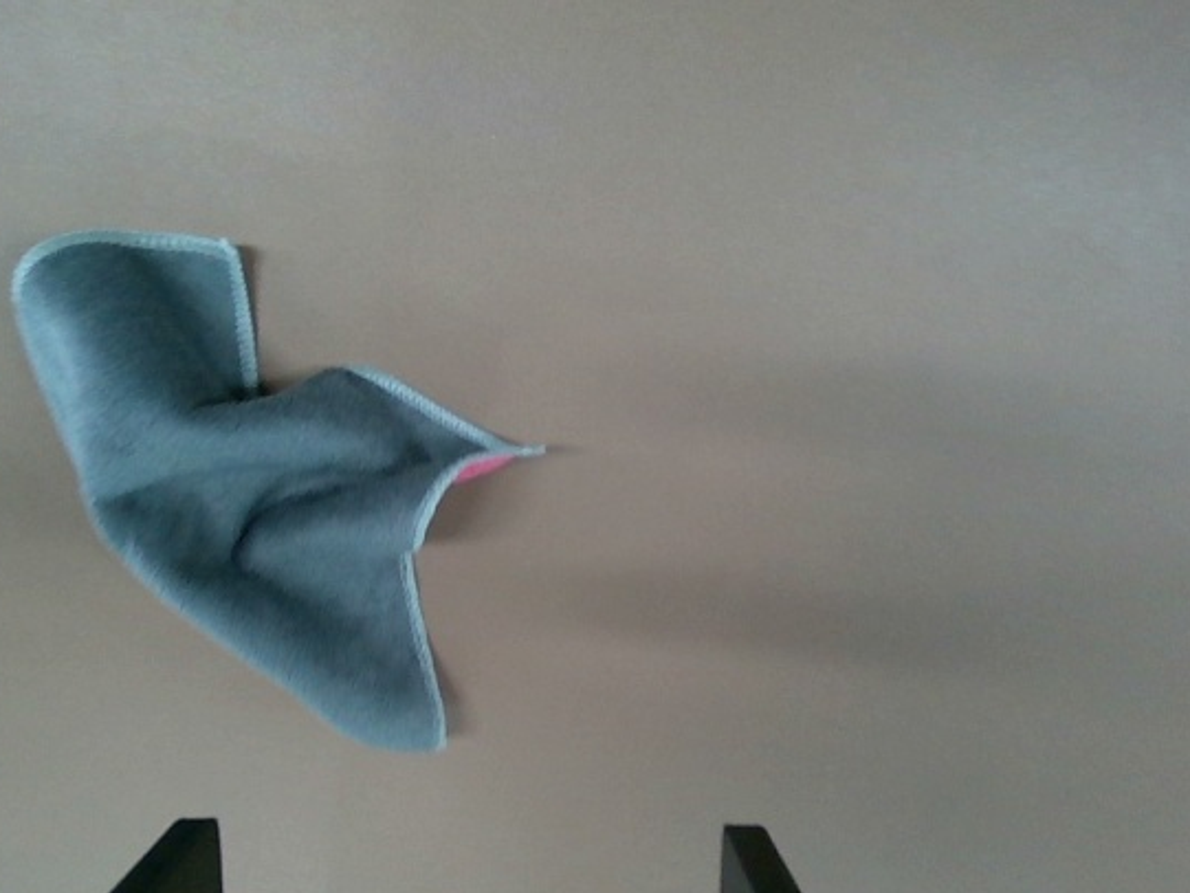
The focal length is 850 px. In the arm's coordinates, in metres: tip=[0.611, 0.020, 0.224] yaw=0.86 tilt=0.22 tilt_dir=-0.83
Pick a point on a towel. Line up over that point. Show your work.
Towel: pixel (273, 515)
Where the gripper would land: (519, 496)
Error right in the image ≈ -0.104 m
Error up in the image ≈ -0.002 m
Image right, in the arm's axes = (cos(yaw), sin(yaw)) = (cos(0.86), sin(0.86)) = (0.652, 0.758)
Image up, in the arm's axes = (-sin(yaw), cos(yaw)) = (-0.758, 0.652)
Move = error right × image right + error up × image up = -0.104 × (0.652, 0.758) + (-0.002) × (-0.758, 0.652) = (-0.066, -0.080) m
Goal = tip + move = (0.611, 0.020) + (-0.066, -0.080) = (0.545, -0.060) m
Distance to move = √((-0.066)² + (-0.080)²) = 0.104 m
Lined up to begin with (within 0.02 m)? 0.104 ≥ 0.02, so no
